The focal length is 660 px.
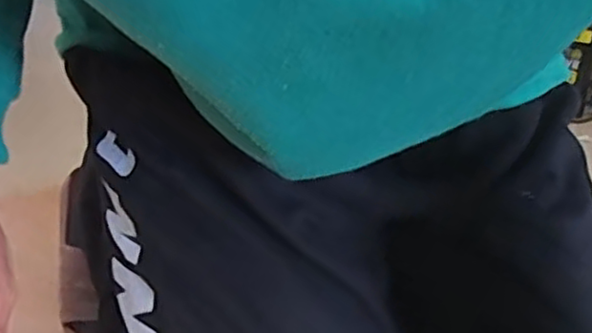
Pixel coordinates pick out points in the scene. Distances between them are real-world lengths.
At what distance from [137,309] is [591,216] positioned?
1.018 feet

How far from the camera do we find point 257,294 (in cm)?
36.9

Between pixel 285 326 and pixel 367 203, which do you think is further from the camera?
pixel 367 203

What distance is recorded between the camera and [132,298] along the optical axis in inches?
16.03

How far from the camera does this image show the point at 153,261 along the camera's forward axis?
1.309 ft

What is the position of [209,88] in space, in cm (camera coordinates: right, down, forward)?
(-3.1, -2.8, 24.0)

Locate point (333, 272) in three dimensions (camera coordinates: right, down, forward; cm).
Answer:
(2.2, 6.0, 37.7)

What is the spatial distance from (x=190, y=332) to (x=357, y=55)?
22.0 cm

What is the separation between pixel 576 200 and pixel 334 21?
1.034 feet

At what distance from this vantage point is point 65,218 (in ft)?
2.309

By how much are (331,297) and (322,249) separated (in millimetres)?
27

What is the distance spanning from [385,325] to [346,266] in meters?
0.041

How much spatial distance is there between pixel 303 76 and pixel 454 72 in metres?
0.055

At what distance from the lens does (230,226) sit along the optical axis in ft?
1.252

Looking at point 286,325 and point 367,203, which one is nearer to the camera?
point 286,325

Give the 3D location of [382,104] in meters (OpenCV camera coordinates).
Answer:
(0.033, -0.024, 0.251)

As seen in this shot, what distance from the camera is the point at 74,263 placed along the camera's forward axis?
652mm

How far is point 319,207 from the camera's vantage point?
38.5 cm

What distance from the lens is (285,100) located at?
0.787 feet

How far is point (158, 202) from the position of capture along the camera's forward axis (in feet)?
1.332
